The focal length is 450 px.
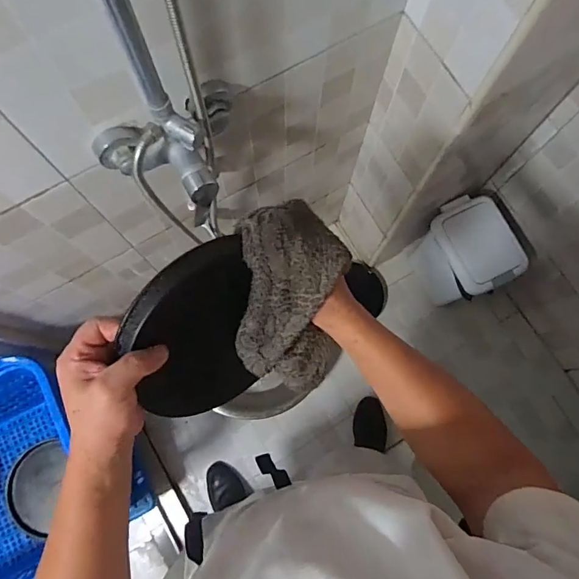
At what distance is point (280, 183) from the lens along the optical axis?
1111mm

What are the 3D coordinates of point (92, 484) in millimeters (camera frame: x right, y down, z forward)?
(-174, 172, 393)

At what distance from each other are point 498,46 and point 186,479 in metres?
1.302

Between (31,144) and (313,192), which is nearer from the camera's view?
(31,144)

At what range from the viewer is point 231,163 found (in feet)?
2.785

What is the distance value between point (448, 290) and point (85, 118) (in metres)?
1.207

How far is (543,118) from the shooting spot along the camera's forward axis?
102.1 cm

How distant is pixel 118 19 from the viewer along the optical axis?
0.431 meters

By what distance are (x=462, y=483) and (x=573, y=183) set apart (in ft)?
3.150

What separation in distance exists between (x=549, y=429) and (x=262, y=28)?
1.511 meters

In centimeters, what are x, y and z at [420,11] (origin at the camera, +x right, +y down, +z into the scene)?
(20.6, -43.9, 71.8)

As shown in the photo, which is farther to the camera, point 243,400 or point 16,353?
point 243,400

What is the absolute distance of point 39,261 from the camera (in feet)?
2.626

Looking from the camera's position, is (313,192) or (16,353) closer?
(16,353)

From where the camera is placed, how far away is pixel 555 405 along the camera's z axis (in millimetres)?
1455

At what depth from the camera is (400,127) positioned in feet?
3.126

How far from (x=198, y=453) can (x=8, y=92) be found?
1.129 m

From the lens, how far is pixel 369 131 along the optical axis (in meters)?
1.040

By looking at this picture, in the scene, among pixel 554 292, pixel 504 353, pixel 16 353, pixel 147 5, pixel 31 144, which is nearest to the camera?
pixel 147 5

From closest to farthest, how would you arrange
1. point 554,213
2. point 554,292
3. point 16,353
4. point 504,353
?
point 16,353, point 554,213, point 554,292, point 504,353

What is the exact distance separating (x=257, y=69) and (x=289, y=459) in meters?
1.139

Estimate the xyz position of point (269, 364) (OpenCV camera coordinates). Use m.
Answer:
(-0.023, 0.083, 0.495)

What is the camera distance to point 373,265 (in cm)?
151.7
